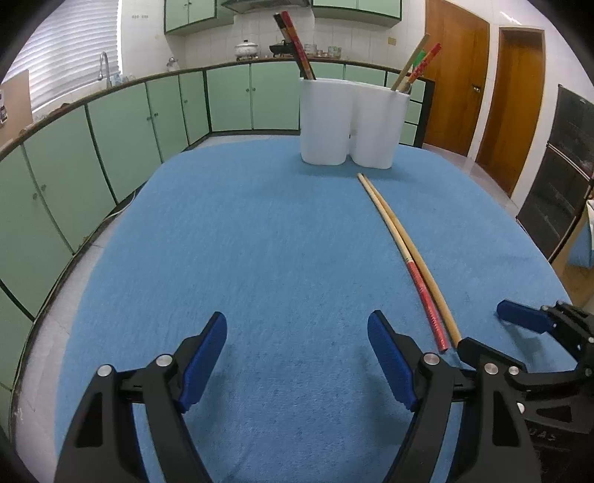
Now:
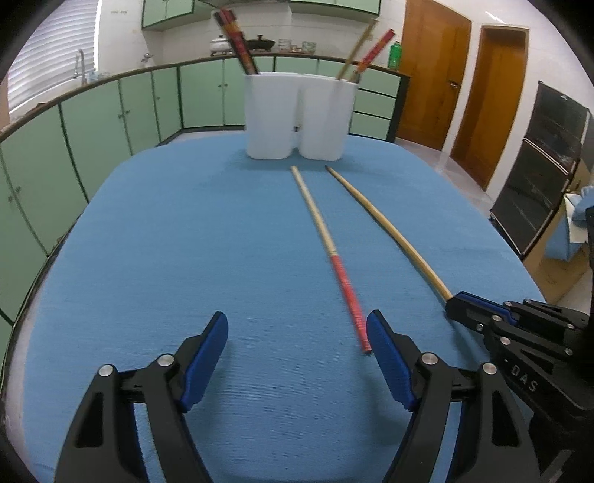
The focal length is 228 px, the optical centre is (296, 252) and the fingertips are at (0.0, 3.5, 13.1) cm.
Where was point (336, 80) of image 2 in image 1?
[390, 91]
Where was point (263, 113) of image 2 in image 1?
[319, 119]
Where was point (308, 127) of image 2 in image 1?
[362, 135]
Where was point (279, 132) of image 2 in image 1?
[334, 139]
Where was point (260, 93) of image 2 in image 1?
[317, 99]
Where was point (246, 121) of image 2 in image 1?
[301, 127]
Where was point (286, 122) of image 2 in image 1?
[342, 128]
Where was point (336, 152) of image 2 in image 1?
[388, 160]
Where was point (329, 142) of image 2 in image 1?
[381, 150]
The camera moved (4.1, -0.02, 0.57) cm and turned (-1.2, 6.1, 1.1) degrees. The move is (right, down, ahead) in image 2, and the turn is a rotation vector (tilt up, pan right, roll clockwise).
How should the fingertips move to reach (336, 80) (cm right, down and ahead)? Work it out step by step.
Match in image 1: (390, 91)
Lens distortion: too large to triangulate
Estimated depth ≈ 21.5 cm
Right of the camera ≈ 4.8 cm
Down from the camera ≈ -20.8 cm
From the fingertips = (right, down, depth) - fingertips = (4.8, -20.8, 21.5) - (0.0, 3.5, 13.1) = (4.8, -24.3, 8.4) cm
Between the fingers? no
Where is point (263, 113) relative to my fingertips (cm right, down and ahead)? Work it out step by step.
Match in image 1: (319, 119)
Lens distortion: too large to triangulate
Estimated depth ≈ 24.4 cm
Right of the camera ≈ -4.1 cm
Down from the camera ≈ -17.3 cm
From the fingertips = (right, down, depth) - fingertips = (-4.1, -17.3, 24.4) - (0.0, 3.5, 13.1) = (-4.1, -20.8, 11.3) cm
Between the fingers? no
